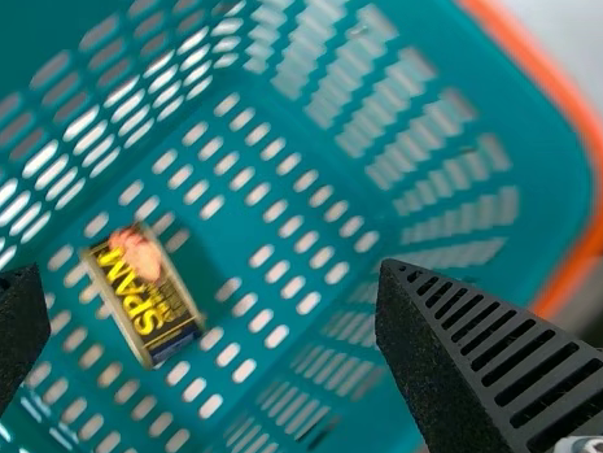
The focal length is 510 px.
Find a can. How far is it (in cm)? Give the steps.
Position in the image: (158, 317)
Endpoints: (111, 234), (176, 350)
Span in the image = √((176 − 111)² + (350 − 234)²) = 133 px
True span ≈ 9.2 cm
Depth = focal length × true span ÷ span in the image = 510 × 9.2 ÷ 133 = 35.3 cm
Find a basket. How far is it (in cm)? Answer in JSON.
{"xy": [302, 122], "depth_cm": 41.7}
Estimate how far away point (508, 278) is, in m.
0.234
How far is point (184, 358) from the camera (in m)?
0.394
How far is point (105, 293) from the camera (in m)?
0.339
